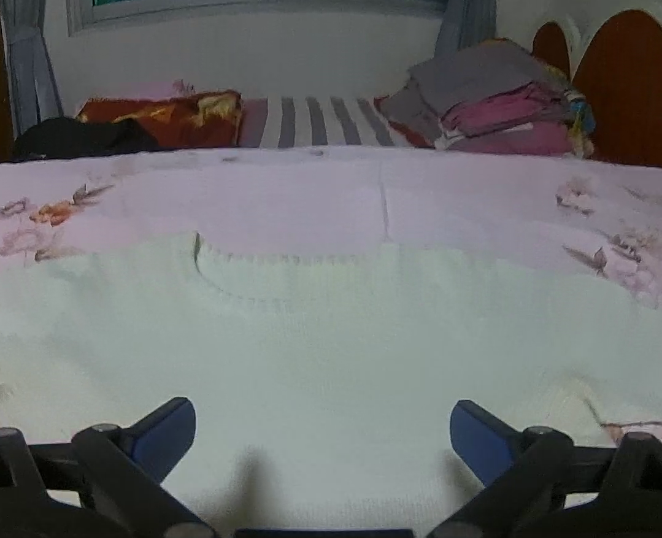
The spot at x=304, y=397 — depth? Answer in m. A rough figure will do. Answer in a sentence.
In camera coordinates, the spot at x=304, y=397 has a depth of 0.23 meters.

Depth of the spot at x=558, y=457 from the viewer? Answer in m. A rough figure will do. Answer in a sentence.
From the lens, the spot at x=558, y=457 is about 0.08 meters away.

camera to the spot at x=594, y=121 distance pls
Answer in m. A rough figure will do. Answer in a sentence.
In camera coordinates, the spot at x=594, y=121 has a depth of 1.24 meters.

